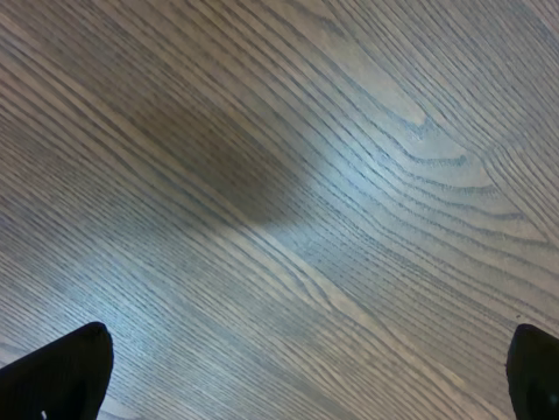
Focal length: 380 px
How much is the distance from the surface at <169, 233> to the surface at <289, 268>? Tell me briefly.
The distance is about 8 centimetres.
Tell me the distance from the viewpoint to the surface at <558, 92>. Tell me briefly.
About 24 centimetres from the camera.
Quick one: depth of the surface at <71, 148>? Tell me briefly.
Approximately 23 centimetres.
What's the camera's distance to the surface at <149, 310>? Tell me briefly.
Depth: 26 centimetres.
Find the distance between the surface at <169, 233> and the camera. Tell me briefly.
24 centimetres, roughly.
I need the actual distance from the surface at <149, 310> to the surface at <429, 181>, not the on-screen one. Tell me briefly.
My estimate is 20 centimetres.
